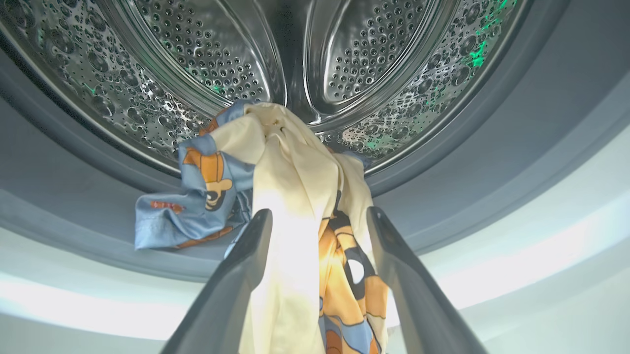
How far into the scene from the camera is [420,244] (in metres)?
0.128

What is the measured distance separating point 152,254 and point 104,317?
0.258 ft

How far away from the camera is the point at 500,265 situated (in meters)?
0.156

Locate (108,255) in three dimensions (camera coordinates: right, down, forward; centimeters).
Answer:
(-10.8, 4.5, 12.2)

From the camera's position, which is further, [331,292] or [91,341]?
[91,341]

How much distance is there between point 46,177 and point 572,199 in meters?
0.282

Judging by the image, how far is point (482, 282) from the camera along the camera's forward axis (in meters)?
0.164

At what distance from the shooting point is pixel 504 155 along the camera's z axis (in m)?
0.108

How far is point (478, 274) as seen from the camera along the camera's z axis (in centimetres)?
16.3

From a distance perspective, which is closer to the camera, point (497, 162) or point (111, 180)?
point (497, 162)

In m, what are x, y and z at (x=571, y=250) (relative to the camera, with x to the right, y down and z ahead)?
(0.155, 0.049, 0.137)

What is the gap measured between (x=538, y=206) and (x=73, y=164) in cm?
26.7

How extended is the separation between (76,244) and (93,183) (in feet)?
0.137

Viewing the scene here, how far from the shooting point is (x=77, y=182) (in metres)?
0.133

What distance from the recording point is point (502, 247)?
0.485ft

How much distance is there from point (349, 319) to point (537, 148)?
4.35 inches

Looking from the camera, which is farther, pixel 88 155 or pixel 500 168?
pixel 88 155

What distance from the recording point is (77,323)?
0.501 feet

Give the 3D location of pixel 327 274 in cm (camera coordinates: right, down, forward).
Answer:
(0.6, 5.1, 11.6)

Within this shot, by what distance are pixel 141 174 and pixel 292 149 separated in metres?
0.120

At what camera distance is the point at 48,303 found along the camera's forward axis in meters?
0.138
